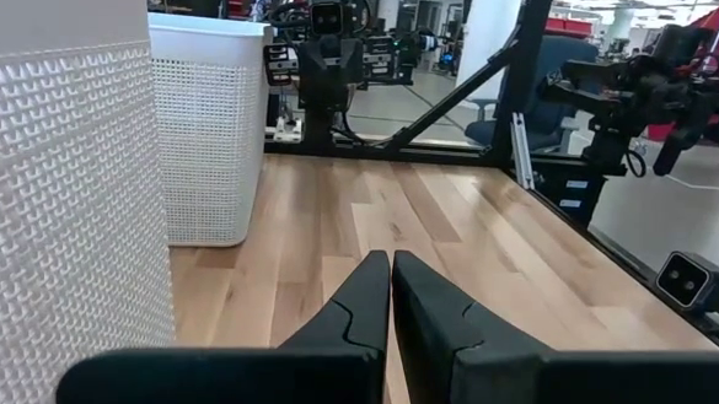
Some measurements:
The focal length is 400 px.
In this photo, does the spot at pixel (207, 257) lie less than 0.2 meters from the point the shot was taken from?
No.
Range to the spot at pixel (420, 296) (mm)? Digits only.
78
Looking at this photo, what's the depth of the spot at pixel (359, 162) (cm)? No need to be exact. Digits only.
75
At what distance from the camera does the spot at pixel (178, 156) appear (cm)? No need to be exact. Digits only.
37
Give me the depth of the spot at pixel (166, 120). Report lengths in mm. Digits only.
356
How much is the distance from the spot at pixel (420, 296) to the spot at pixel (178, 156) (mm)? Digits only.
350
